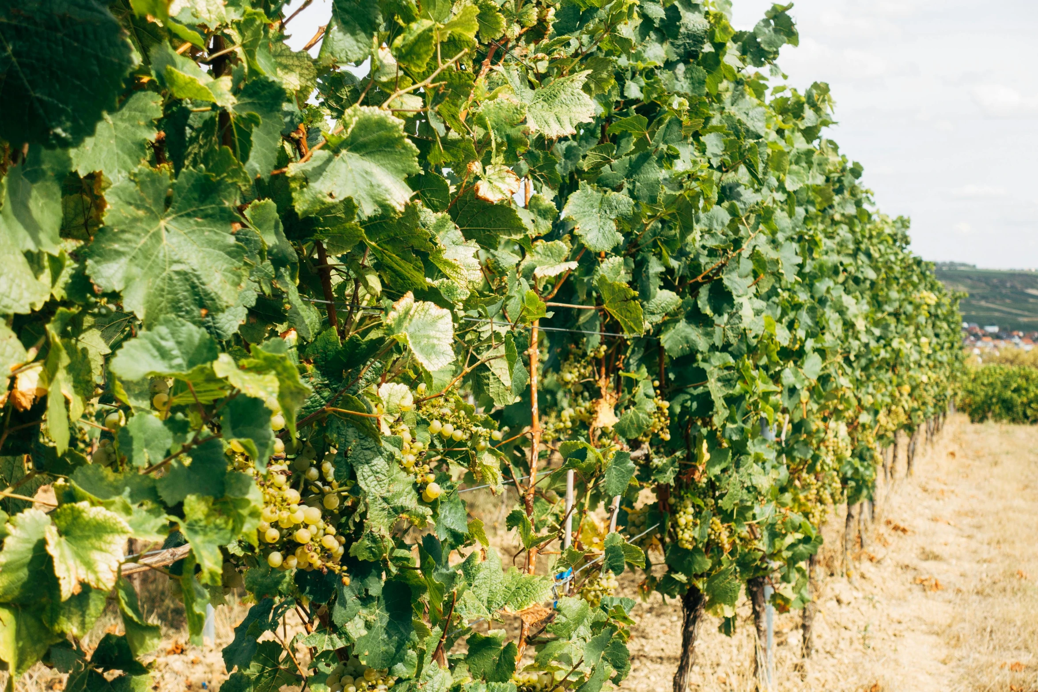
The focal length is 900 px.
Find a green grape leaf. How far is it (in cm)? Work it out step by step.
Location: (169, 245)
Endpoints: (119, 183), (223, 309)
Size in pixels = √((223 - 119)² + (309 - 183)²) = 163 px
True size ≈ 12.2 cm
Depth = focal length × true size / size in pixels = 900 × 12.2 / 163 = 67.4 cm
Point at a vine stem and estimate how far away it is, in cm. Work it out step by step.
Location: (532, 469)
Endpoints: (519, 659), (538, 319)
Size in pixels = √((538 - 519)² + (659 - 319)²) = 341 px
True size ≈ 52.5 cm
Depth = focal length × true size / size in pixels = 900 × 52.5 / 341 = 138.6 cm
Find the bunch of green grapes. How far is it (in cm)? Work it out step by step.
Location: (298, 526)
Endpoints: (265, 474), (344, 582)
Size in pixels = √((344 - 265)² + (582 - 474)²) = 134 px
True size ≈ 11.9 cm
Depth = focal length × true size / size in pixels = 900 × 11.9 / 134 = 79.9 cm
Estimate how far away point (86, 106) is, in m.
0.585
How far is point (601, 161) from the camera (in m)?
1.547
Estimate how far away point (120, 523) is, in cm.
60.5
